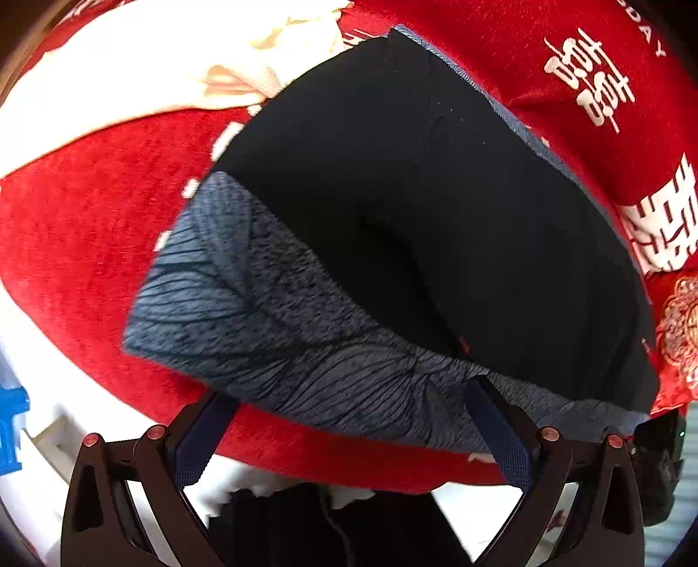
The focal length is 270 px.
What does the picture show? A robot gripper reaches toward a folded black and blue-grey patterned cloth lying on a red surface, with red and white fabric around it.
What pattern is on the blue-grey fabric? Dark leaf-like lines
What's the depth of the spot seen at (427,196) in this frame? About 4.8 inches.
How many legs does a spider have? A spider has eight legs.
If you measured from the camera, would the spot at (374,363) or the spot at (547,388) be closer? Looks like the spot at (374,363).
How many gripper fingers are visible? Two
